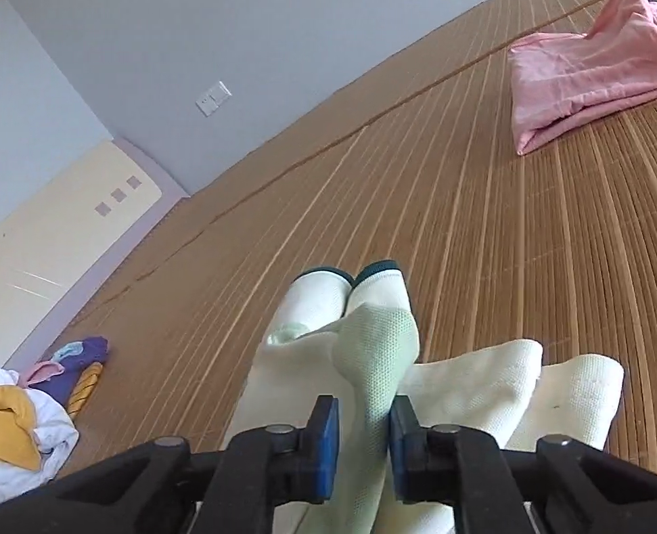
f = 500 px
**Find the depth of the point at column 441, row 237. (Unit: cm)**
34.3 cm.

**How far from the camera would you say the point at column 150, row 490 is (cm)?**
7.0 cm.

**Please tell me the depth of the point at column 84, row 99 as seen from the camera. (Unit: cm)**
226.8 cm.

**ok so the point at column 461, row 299 and the point at column 260, row 471, which one is further away from the camera in this shot**
The point at column 461, row 299.

**depth of the point at column 260, row 516
(Unit: cm)**
6.4 cm.

**quick q: the point at column 492, row 488 under 2.9 cm from the cam?**
No.

**From the point at column 441, row 237, how far is the point at column 84, row 99 (cm)?**
249.0 cm.

**In three-dimensional space, how far apart are the point at column 150, row 490 and the point at column 260, row 471 (cm)?**
1.9 cm.

